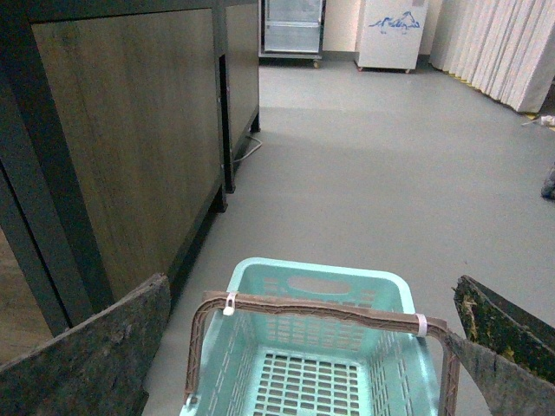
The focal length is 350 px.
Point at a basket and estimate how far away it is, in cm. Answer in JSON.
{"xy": [272, 361], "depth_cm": 64.5}
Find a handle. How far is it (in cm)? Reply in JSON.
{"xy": [270, 305], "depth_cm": 37.1}
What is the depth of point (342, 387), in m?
0.610
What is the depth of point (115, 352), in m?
0.077
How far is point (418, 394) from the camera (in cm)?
41.7
